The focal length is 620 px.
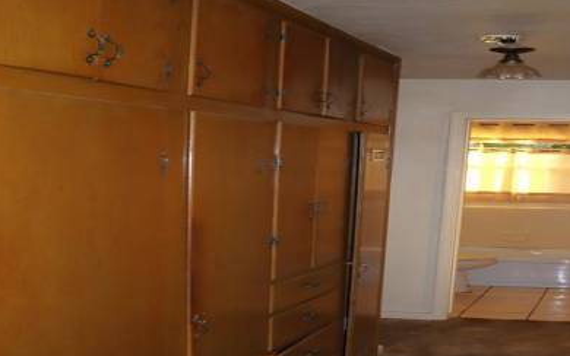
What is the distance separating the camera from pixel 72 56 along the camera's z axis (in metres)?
2.11

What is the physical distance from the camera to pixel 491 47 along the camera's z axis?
394 cm

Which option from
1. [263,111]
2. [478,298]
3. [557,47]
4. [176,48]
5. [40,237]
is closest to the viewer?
[40,237]

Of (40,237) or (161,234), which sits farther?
(161,234)

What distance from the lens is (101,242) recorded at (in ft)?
7.49

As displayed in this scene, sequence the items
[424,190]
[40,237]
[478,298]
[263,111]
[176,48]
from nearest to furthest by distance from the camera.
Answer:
[40,237] < [176,48] < [263,111] < [424,190] < [478,298]

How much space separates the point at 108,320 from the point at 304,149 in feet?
5.06

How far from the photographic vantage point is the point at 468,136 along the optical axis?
230 inches

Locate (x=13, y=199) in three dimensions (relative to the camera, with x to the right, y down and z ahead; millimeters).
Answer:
(-777, 69, 1966)

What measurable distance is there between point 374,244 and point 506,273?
156 inches

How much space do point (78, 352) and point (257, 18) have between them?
1.67 m

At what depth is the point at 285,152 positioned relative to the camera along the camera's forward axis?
3.31m

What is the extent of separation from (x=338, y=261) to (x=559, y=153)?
18.5 ft

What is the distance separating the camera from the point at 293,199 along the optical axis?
3.43 metres

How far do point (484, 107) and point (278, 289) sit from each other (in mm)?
3319

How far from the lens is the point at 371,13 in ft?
11.0

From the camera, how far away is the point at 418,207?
19.4 feet

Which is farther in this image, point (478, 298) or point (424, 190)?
point (478, 298)

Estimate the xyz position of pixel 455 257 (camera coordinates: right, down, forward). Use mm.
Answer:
(1683, 786, 5872)

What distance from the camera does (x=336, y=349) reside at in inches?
165

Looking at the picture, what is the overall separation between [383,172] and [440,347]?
1640mm

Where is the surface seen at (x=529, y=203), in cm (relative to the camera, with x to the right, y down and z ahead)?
(346, 35, 828)

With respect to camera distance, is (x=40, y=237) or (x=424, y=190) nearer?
(x=40, y=237)
